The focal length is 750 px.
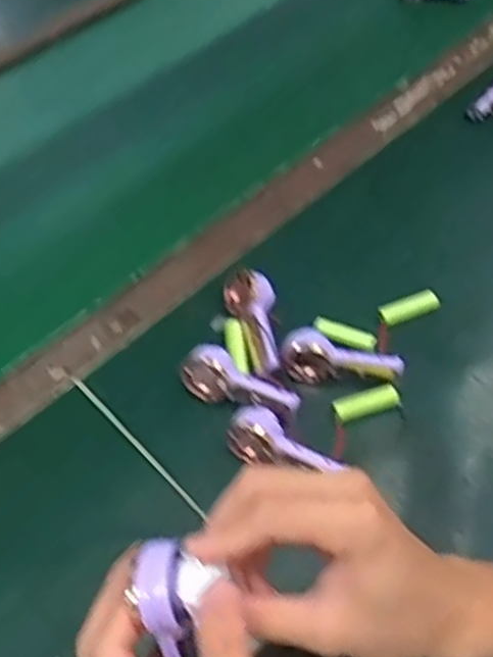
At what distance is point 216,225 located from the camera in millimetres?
718

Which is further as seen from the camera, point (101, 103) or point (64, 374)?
point (101, 103)

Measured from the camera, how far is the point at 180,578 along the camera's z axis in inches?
13.51

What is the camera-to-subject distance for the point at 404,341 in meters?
0.616

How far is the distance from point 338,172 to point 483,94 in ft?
0.588

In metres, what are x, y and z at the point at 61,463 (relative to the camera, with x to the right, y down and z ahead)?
(-0.143, 0.104, 0.592)

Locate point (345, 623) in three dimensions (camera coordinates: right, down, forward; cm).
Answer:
(4.4, 13.0, 34.0)

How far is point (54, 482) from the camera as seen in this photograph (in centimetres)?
58.6

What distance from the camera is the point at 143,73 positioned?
3.252 ft

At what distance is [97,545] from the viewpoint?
1.833 ft

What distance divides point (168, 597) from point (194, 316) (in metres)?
0.331

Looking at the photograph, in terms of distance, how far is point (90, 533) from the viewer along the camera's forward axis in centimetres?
56.4

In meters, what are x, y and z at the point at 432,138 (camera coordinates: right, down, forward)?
(0.195, -0.200, 0.765)

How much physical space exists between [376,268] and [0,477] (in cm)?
35.8

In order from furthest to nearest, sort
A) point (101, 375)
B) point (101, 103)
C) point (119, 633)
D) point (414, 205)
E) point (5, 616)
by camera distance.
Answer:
point (101, 103) → point (414, 205) → point (101, 375) → point (5, 616) → point (119, 633)

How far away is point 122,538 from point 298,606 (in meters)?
0.249

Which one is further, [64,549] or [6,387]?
[6,387]

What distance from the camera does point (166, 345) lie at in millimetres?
636

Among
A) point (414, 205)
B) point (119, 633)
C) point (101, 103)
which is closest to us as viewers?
point (119, 633)

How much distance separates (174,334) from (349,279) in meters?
0.163

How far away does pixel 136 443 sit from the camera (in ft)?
1.948

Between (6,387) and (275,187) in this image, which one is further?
(275,187)

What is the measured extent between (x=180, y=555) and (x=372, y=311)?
0.342 m
